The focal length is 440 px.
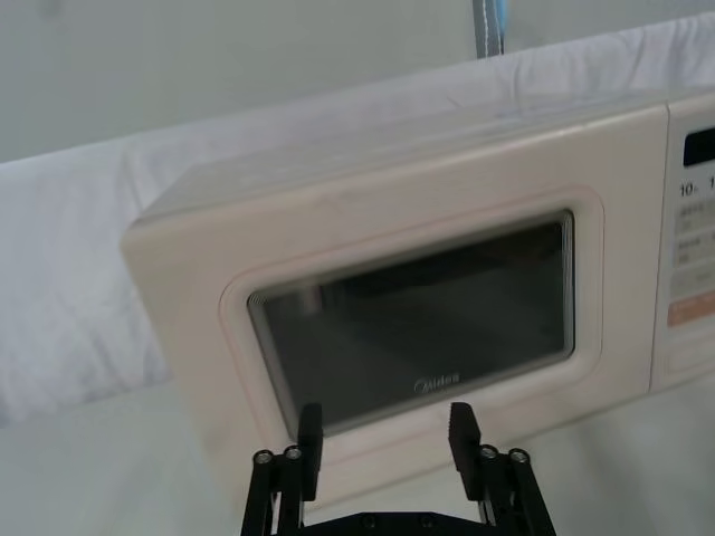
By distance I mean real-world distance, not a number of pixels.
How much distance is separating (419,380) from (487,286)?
8.5 centimetres

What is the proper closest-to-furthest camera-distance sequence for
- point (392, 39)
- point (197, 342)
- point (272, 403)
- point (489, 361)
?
point (197, 342)
point (272, 403)
point (489, 361)
point (392, 39)

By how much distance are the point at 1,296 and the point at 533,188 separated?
65.1 centimetres

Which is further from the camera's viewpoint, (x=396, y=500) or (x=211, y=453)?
(x=396, y=500)

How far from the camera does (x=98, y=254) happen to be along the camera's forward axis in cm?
57.9

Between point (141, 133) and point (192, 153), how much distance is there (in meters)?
0.069

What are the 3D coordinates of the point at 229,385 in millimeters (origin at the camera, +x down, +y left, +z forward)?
(75, 84, 283)

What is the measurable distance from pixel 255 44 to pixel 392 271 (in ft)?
2.138

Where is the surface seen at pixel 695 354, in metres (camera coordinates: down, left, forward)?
(0.073, -0.285, 0.374)

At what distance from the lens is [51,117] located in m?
0.729

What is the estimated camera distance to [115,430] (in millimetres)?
506

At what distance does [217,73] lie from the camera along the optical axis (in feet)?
2.505

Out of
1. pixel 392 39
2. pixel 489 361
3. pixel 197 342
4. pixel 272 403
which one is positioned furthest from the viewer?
pixel 392 39

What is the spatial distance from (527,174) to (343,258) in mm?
127

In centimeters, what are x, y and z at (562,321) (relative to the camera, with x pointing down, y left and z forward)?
(4.0, -15.4, 33.7)

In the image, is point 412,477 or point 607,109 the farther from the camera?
point 412,477

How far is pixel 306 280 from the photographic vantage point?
27.4cm

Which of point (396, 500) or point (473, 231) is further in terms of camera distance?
point (396, 500)

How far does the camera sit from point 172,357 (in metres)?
0.266

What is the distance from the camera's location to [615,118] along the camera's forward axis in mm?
284

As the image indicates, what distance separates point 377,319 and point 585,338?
0.171m

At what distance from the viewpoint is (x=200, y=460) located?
43.8cm

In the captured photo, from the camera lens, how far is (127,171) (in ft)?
1.816
